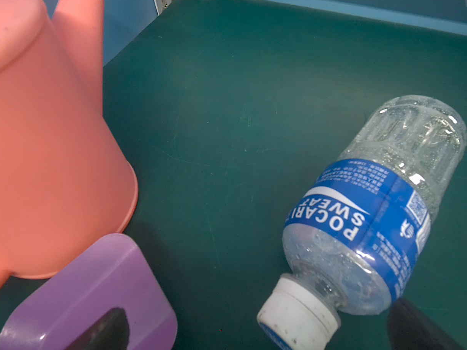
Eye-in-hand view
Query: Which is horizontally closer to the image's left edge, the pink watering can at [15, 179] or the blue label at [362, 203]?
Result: the pink watering can
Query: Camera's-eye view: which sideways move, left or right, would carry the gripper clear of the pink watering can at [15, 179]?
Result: right
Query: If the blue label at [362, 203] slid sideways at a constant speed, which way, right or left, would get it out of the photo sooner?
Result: right
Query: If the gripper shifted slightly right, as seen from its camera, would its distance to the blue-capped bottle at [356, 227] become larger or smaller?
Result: smaller
